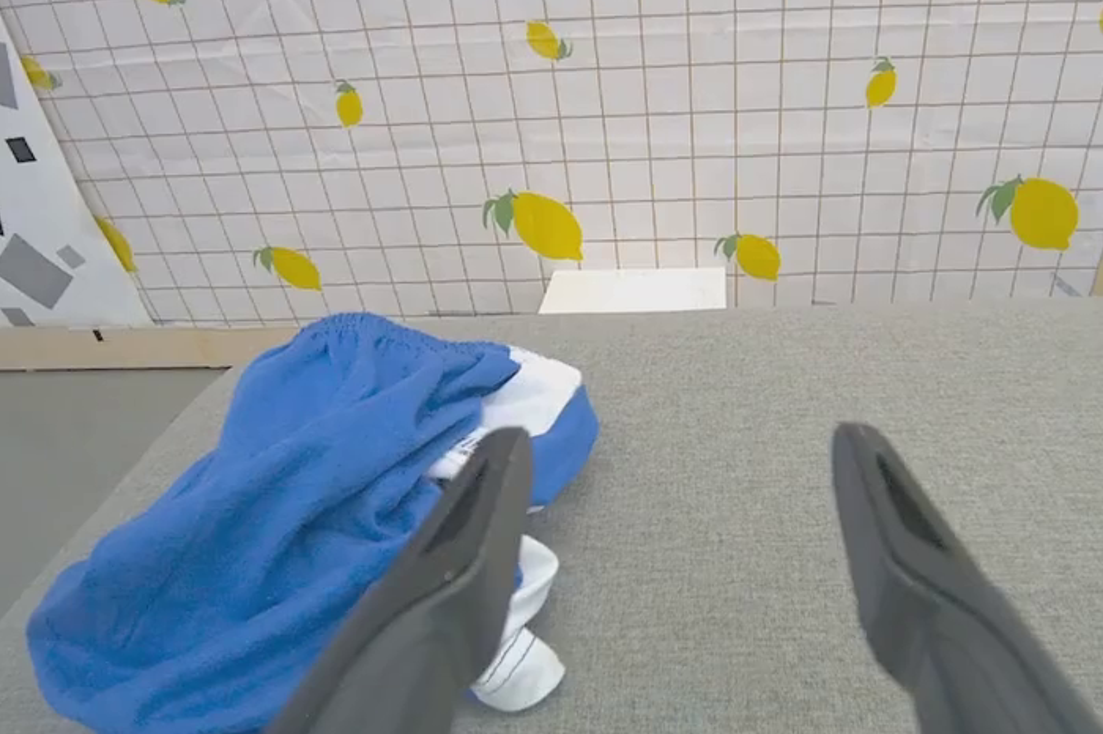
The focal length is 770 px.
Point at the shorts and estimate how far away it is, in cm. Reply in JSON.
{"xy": [274, 567], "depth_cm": 22.9}
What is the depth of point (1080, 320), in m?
0.416
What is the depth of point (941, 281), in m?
0.954
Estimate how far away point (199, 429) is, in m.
0.424
